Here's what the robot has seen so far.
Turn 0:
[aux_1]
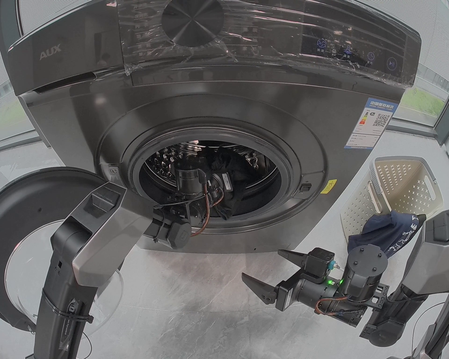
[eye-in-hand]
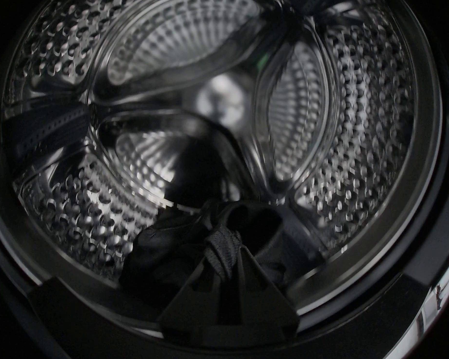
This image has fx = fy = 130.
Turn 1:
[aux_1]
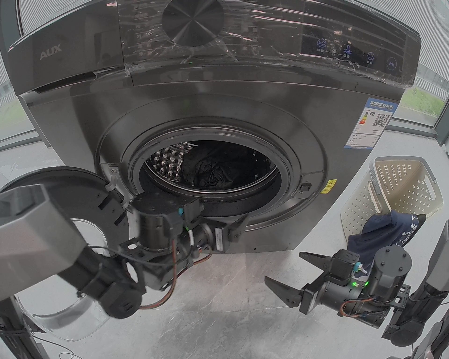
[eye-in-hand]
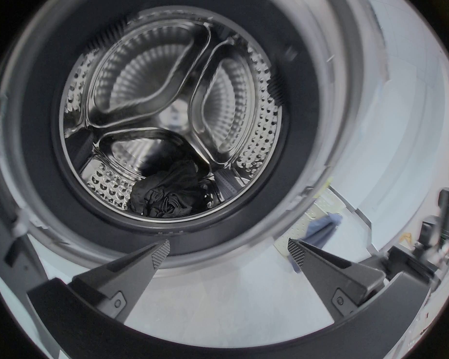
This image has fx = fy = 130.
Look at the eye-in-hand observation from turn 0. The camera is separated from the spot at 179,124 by 204 mm.
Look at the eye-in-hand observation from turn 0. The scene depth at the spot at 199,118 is 201 mm.
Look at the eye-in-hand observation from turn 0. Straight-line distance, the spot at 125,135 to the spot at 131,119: 36 mm.
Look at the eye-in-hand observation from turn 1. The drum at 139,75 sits 203 mm from the camera.
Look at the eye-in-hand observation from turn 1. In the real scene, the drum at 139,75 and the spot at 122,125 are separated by 134 mm, point to point.
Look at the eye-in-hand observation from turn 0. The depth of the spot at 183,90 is 171 mm.
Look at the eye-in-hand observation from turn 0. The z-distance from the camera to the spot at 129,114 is 184 mm.
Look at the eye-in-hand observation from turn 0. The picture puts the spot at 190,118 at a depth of 200 mm.
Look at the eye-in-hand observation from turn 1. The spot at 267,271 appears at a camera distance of 501 mm.
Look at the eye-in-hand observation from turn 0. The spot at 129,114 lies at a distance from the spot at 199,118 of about 138 mm.
